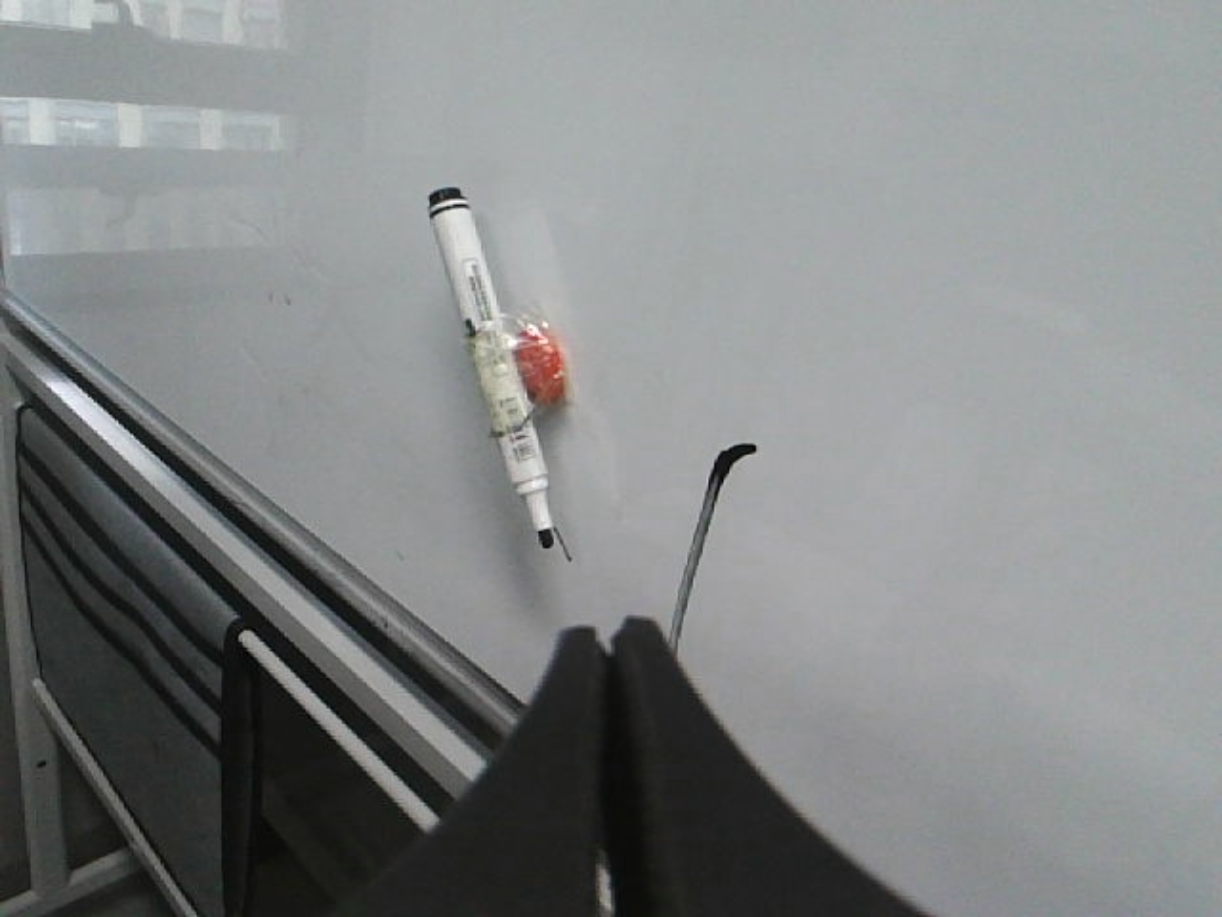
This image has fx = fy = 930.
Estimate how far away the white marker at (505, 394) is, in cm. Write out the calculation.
True size ~ 13.7 cm
Edges: (444, 188), (551, 547)
Apparent size = sqrt((551 - 444)**2 + (547 - 188)**2) = 375 px
Distance from the camera = focal length * true size / apparent size = 930 * 13.7 / 375 = 34.0 cm
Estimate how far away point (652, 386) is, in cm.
31.7
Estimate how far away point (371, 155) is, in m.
0.40
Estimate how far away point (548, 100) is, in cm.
32.7
